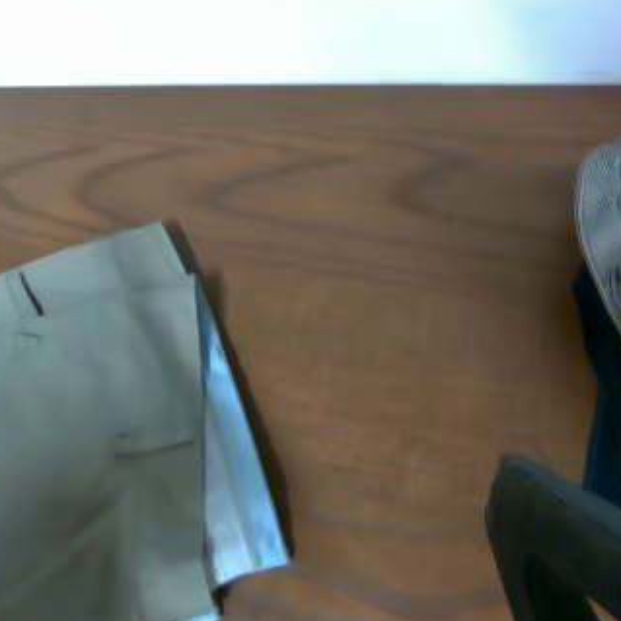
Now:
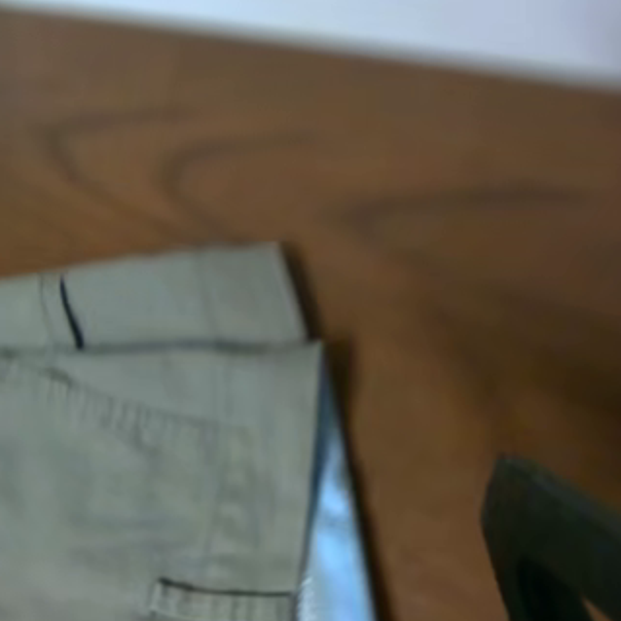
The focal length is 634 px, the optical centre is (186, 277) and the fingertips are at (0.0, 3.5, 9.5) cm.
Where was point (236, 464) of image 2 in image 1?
[153, 358]
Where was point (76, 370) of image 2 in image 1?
[41, 328]
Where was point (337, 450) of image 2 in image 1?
[216, 338]
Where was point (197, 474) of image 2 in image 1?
[129, 370]
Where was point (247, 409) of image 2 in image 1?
[154, 323]
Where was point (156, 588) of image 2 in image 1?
[116, 439]
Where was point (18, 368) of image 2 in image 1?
[0, 336]
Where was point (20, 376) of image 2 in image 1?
[3, 340]
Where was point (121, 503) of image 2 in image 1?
[85, 401]
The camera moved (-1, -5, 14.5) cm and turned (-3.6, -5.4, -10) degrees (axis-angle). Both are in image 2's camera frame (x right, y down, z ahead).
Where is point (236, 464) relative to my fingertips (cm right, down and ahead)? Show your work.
In image 1: (153, 358)
Lens distortion: small
Corrected for the turn = (153, 358) rotated by (3.6, 5.4, 10) degrees = (203, 316)
Disparity in y = 316 − 464 = -148 px
Pixels from centre = 316 − 277 = 39 px
Depth = (focal length × move down − pixels from centre × move ahead) ÷ disparity = (634 × (-5) − 39 × 14.5) ÷ (-148) = (-3170 − 565.5) ÷ (-148) = -3735.5 ÷ (-148) = 25.2 cm
Right of the camera = (x − centre x) × depth ÷ focal length = (236 − 186) × 25.2 ÷ 634 = 2.0 cm
Down from the camera = (y − centre y) × depth ÷ focal length = (464 − 277) × 25.2 ÷ 634 = 7.4 cm
From the fingertips = (right, down, depth) − fingertips = (2.0, 7.4, 25.2) − (0.0, 3.5, 9.5) = (2.0, 3.9, 15.7) cm
Between the fingers? no
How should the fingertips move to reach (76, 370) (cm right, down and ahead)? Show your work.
In image 1: (41, 328)
Lens distortion: small
Corrected for the turn = (41, 328) rotated by (3.6, 5.4, 10) degrees = (100, 267)
Disparity in y = 267 − 370 = -103 px
Pixels from centre = 267 − 277 = -10 px
Depth = (focal length × move down − pixels from centre × move ahead) ÷ disparity = (634 × (-5) − (-10) × 14.5) ÷ (-103) = (-3170 − (-145)) ÷ (-103) = -3025 ÷ (-103) = 29.4 cm
Right of the camera = (x − centre x) × depth ÷ focal length = (76 − 186) × 29.4 ÷ 634 = -5.1 cm
Down from the camera = (y − centre y) × depth ÷ focal length = (370 − 277) × 29.4 ÷ 634 = 4.3 cm
From the fingertips = (right, down, depth) − fingertips = (-5.1, 4.3, 29.4) − (0.0, 3.5, 9.5) = (-5.1, 0.8, 19.9) cm
Between the fingers? no
